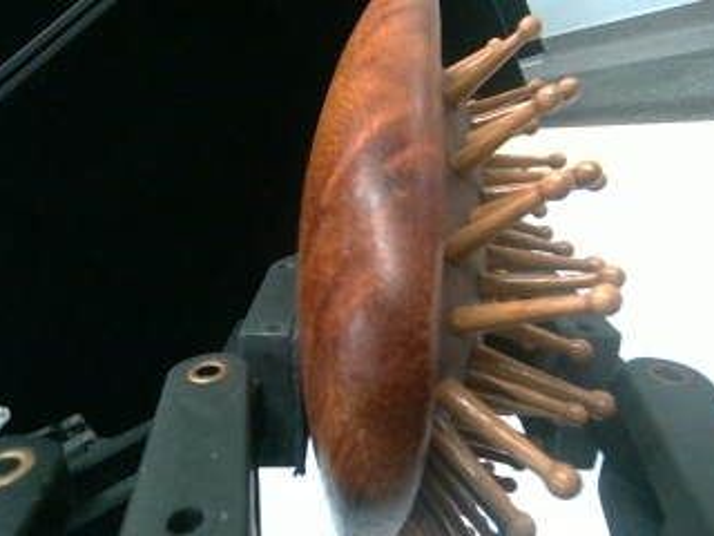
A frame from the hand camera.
Question: Would you say the spot at pixel <393, 487> is behind the spot at pixel <300, 117>, depth-wise, from the camera's view?
A. No B. Yes
Answer: A. No

Question: Tell me how far into the scene the spot at pixel <197, 110> sits, measured from the camera.
A. 1649 mm B. 1171 mm
Answer: B. 1171 mm

Question: How far apart are the spot at pixel <393, 487> and the spot at pixel <197, 110> in real space, point to point?
A. 1243 mm B. 154 mm C. 619 mm D. 309 mm
Answer: A. 1243 mm

Question: Which object has the greater depth, the spot at pixel <166, 170> or the spot at pixel <389, 485>?
A. the spot at pixel <166, 170> B. the spot at pixel <389, 485>
Answer: A. the spot at pixel <166, 170>

Question: Length of the straight line joining the spot at pixel <389, 485> and the spot at pixel <166, 170>?
A. 1224 mm B. 561 mm
Answer: A. 1224 mm

Question: Find which of the spot at pixel <666, 347> and the spot at pixel <103, 389> lies farther from the camera.
A. the spot at pixel <666, 347> B. the spot at pixel <103, 389>
Answer: B. the spot at pixel <103, 389>

